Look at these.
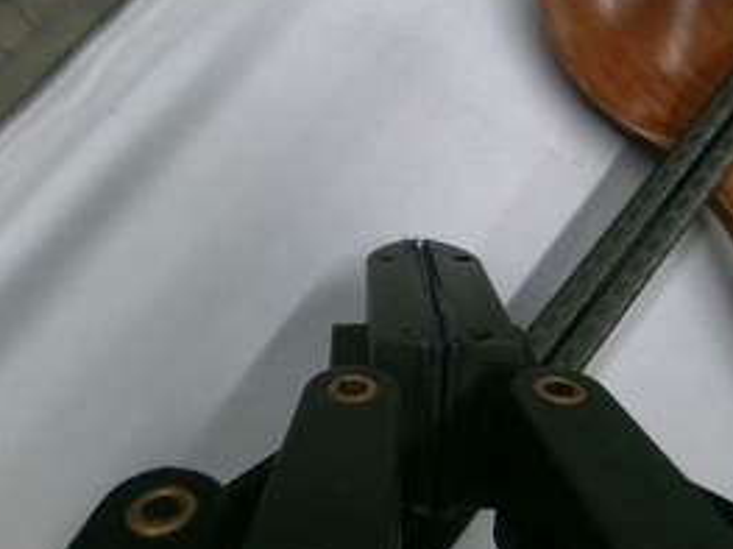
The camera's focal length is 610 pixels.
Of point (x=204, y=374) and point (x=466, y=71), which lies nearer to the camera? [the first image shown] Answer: Looks like point (x=204, y=374).
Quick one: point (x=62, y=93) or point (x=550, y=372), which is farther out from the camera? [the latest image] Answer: Point (x=62, y=93) is the farther one.
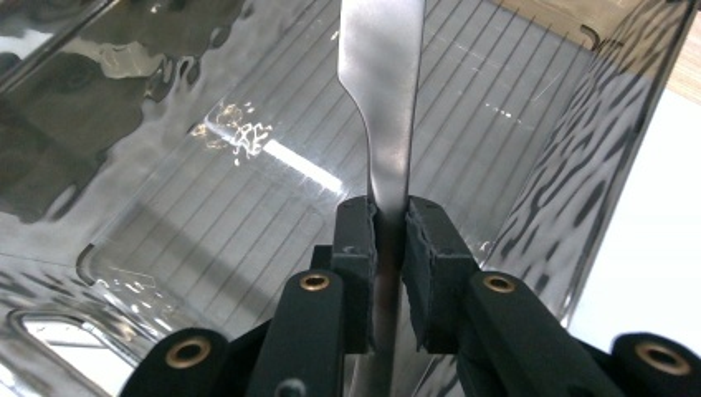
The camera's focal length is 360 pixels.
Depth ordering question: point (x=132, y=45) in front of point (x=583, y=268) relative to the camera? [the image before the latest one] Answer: nope
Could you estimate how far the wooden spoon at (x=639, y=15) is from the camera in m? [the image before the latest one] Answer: Depth: 0.123 m.
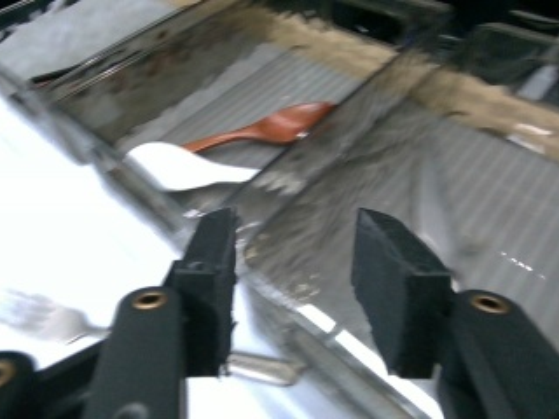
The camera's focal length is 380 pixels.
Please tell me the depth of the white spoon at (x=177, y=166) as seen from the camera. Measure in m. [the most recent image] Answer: It's 0.282 m away.
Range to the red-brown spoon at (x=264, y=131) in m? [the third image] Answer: 0.304 m.
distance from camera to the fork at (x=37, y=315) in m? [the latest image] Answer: Around 0.231 m.
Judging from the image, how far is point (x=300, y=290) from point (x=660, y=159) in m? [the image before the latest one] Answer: Approximately 0.201 m.
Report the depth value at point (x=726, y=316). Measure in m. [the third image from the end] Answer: The camera is 0.119 m from point (x=726, y=316).
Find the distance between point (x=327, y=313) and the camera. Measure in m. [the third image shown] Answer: The depth is 0.226 m.
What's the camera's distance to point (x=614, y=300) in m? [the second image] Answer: 0.156 m, roughly.
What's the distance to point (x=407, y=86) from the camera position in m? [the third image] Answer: Close to 0.280 m.
